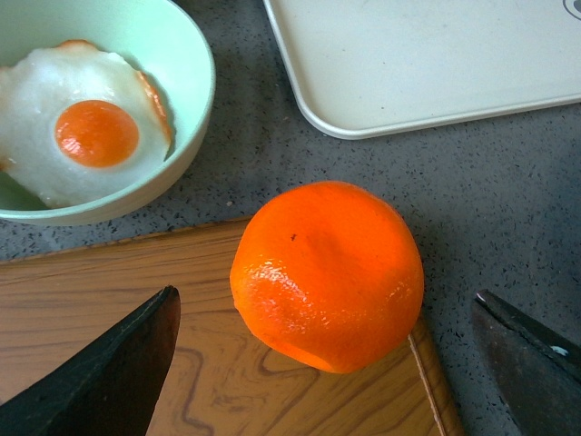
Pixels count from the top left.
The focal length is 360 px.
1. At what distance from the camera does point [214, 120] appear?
about 21.8 centimetres
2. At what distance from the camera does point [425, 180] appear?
about 22.3 centimetres
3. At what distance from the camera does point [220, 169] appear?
about 20.5 centimetres
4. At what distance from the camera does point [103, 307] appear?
about 16.0 centimetres
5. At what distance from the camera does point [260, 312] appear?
about 12.1 centimetres
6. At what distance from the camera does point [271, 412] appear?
about 15.3 centimetres
